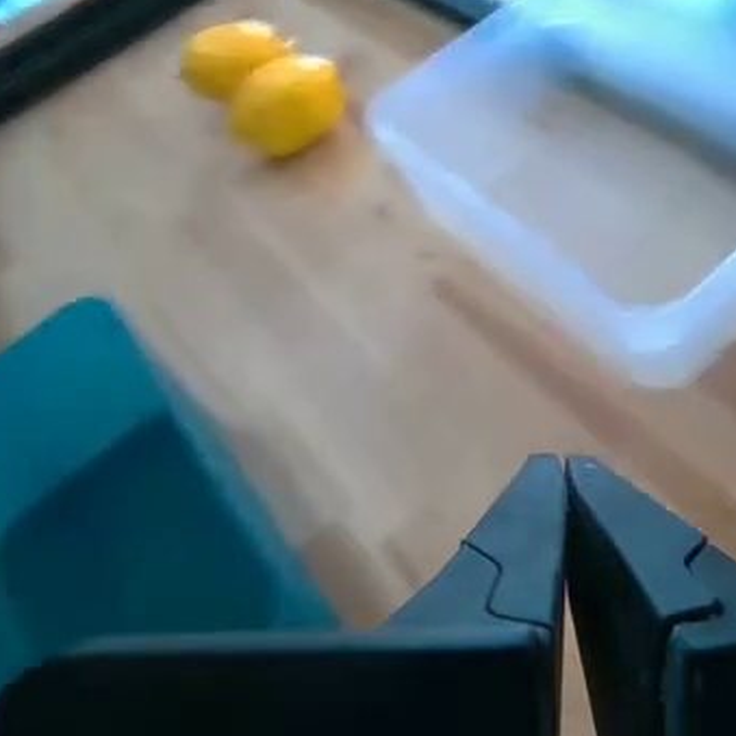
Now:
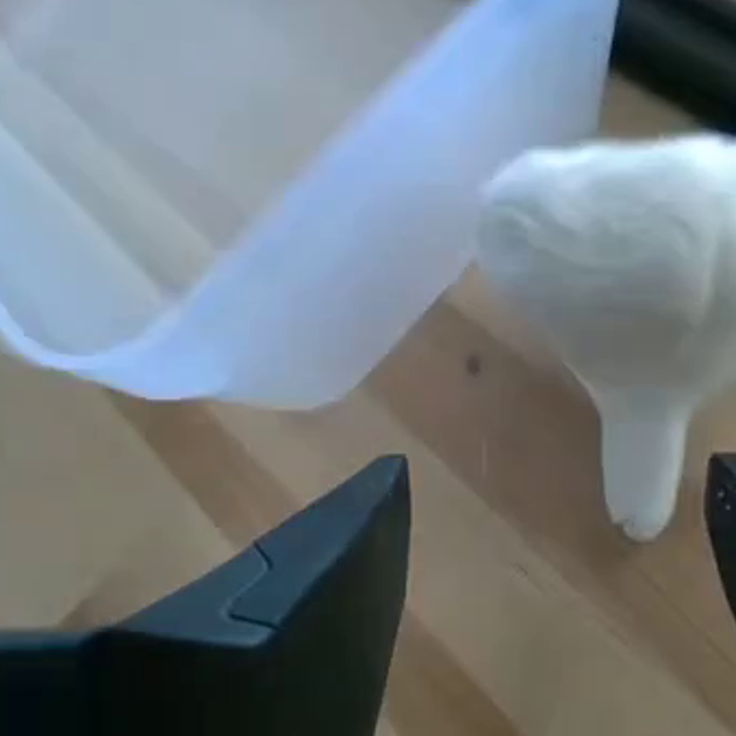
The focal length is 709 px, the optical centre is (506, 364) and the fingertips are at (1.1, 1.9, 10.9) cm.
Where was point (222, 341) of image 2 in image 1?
[688, 320]
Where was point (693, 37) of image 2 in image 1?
out of view
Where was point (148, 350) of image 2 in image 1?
[663, 315]
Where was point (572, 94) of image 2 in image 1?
out of view
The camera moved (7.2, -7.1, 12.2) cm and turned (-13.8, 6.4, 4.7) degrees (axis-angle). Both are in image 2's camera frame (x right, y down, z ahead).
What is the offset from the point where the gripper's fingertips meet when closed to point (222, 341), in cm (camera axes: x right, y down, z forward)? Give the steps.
Match in image 1: (688, 320)
Lens distortion: small
Without the rotation = (688, 320) rotated by (13.8, -6.4, -4.7) degrees = (600, 133)
Disparity in x = 600 − 222 = 378 px
Pixels from centre = 600 − 506 = 94 px
Depth = (focal length × move right − pixels from centre × move ahead) ÷ disparity = (709 × 7.2 − 94 × 12.2) ÷ 378 = (5104.8 − 1146.8) ÷ 378 = 3958 ÷ 378 = 10.5 cm
Right of the camera = (x − centre x) × depth ÷ focal length = (222 − 506) × 10.5 ÷ 709 = -4.2 cm
Down from the camera = (y − centre y) × depth ÷ focal length = (341 − 364) × 10.5 ÷ 709 = -0.3 cm
Offset = (right, down, depth) − fingertips = (-4.2, -0.3, 10.5) − (1.1, 1.9, 10.9) = (-5.3, -2.2, -0.4) cm
Between the fingers? no
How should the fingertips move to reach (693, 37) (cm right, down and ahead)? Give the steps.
Match in image 1: out of view, so can't triangulate
Depth ≈ 15.1 cm
Right of the camera = (x − centre x) × depth ÷ focal length = (693 − 506) × 15.1 ÷ 709 = 4.0 cm
Down from the camera = (y − centre y) × depth ÷ focal length = (37 − 364) × 15.1 ÷ 709 = -7.0 cm
Offset = (right, down, depth) − fingertips = (4.0, -7.0, 15.1) − (1.1, 1.9, 10.9) = (2.9, -8.9, 4.2) cm
Between the fingers? no
